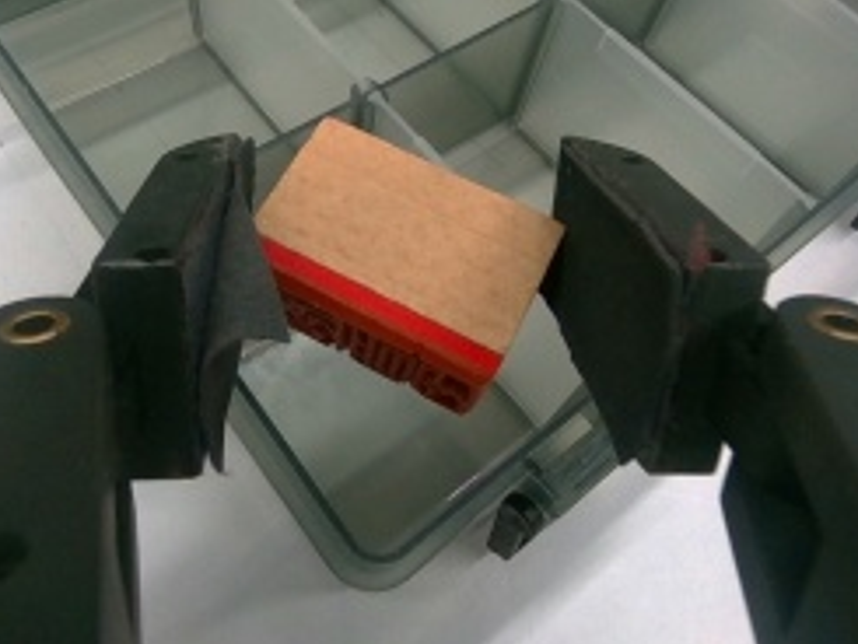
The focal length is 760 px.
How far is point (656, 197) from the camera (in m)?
0.09
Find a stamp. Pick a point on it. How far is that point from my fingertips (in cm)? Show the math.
Where the fingertips would meet: at (395, 216), depth ≈ 10.8 cm
Stamp: at (400, 257), depth ≈ 9.8 cm
Forward = object depth - fingertip depth = 9.8 - 10.8 = -1.0 cm
Right of the fingertips ≈ 0.0 cm
Down from the fingertips ≈ 0.6 cm
Total distance = sqrt(forward^2 + right^2 + down^2) = sqrt((-1.0)^2 + 0.0^2 + 0.6^2) = 1.2 cm
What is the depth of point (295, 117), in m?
0.17
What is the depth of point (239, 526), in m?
0.14
